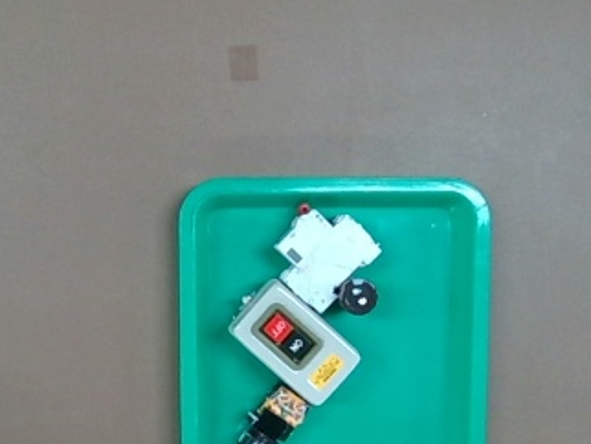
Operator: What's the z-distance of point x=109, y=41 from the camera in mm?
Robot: Approximately 599 mm.
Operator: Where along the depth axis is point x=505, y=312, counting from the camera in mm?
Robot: Approximately 654 mm.
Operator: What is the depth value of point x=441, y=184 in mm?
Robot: Approximately 624 mm.
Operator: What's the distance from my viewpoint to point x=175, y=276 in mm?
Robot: Approximately 603 mm.
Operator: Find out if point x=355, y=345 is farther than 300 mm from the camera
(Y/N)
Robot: Y.
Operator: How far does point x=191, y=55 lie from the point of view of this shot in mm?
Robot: Approximately 610 mm.
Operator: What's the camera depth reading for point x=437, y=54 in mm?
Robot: Approximately 647 mm.
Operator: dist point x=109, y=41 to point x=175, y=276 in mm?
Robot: Approximately 204 mm.
